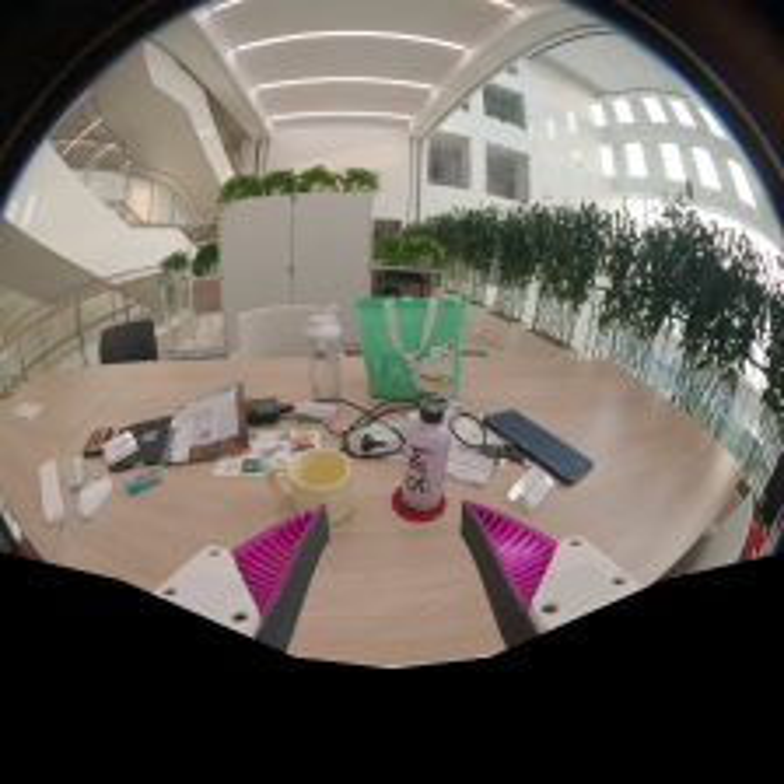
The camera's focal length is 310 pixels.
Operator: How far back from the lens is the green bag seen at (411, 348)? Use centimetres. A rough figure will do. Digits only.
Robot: 73
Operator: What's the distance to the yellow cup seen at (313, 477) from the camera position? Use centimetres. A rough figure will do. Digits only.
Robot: 46
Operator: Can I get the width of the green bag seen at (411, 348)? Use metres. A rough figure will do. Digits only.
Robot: 0.24
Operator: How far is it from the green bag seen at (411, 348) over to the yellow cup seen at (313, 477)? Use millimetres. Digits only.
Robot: 402
